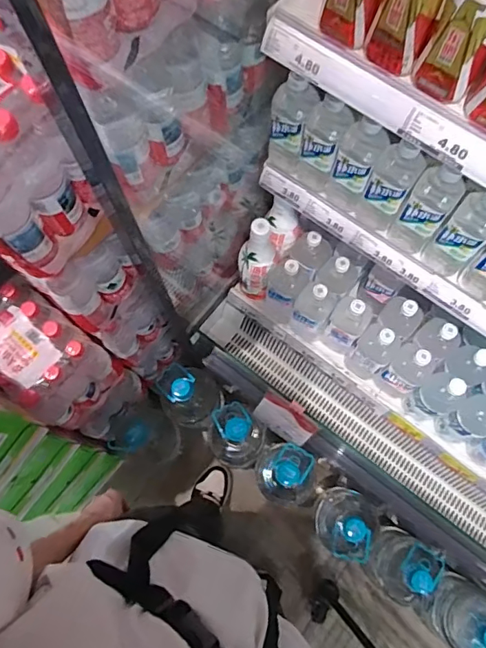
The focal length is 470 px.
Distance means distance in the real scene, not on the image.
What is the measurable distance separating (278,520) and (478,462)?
0.603m

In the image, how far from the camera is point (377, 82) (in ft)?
1.864

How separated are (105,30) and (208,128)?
10.68 inches

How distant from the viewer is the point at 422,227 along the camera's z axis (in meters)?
0.732

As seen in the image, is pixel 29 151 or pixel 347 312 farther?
pixel 347 312

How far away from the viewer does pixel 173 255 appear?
35.97 inches

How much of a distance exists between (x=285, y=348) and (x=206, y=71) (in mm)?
712

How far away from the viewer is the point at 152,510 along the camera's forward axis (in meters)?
0.778

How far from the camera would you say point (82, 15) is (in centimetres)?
44.2

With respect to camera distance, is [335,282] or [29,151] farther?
[335,282]

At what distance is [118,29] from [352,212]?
47.4 cm

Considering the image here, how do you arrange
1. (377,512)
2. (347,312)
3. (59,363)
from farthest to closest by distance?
(377,512)
(347,312)
(59,363)

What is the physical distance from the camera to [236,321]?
124.1 centimetres

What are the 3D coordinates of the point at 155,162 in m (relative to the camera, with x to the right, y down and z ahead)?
(-0.125, -0.230, 0.676)

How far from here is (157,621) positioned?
17.84 inches

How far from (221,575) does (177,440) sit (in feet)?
2.537

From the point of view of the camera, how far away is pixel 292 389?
50.31 inches

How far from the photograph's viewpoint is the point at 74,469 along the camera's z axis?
44.98 inches

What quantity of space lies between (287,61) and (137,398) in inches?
35.08

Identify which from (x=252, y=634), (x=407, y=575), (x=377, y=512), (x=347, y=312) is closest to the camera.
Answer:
(x=252, y=634)

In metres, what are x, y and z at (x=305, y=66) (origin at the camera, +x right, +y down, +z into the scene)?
(0.080, -0.325, 0.596)

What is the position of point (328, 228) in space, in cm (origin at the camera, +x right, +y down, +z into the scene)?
(15.5, -17.3, 86.3)

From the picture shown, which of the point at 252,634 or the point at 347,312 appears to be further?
the point at 347,312
